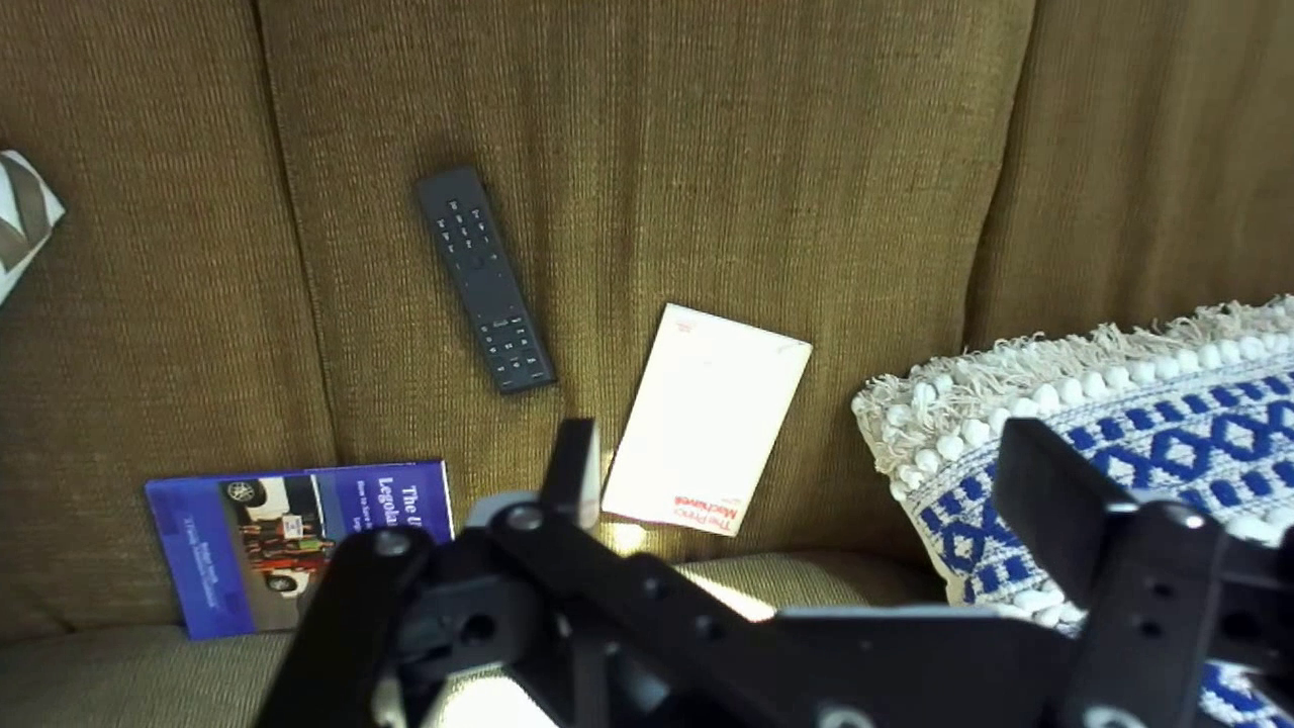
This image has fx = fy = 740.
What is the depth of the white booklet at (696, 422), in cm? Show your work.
Real size ~ 12.3 cm
Edge pixels: (635, 402), (770, 448)
Apparent size = sqrt((770 - 635)**2 + (448 - 402)**2) = 143 px
Distance from the camera = focal length * real size / apparent size = 740 * 12.3 / 143 = 63.7 cm
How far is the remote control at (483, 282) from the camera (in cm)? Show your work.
Real size ~ 17.2 cm
Edge pixels: (440, 173), (525, 388)
Apparent size = sqrt((525 - 440)**2 + (388 - 173)**2) = 231 px
Distance from the camera = focal length * real size / apparent size = 740 * 17.2 / 231 = 55.1 cm
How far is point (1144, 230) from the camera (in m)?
0.599
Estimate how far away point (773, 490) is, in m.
0.652
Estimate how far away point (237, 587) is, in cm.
63.2
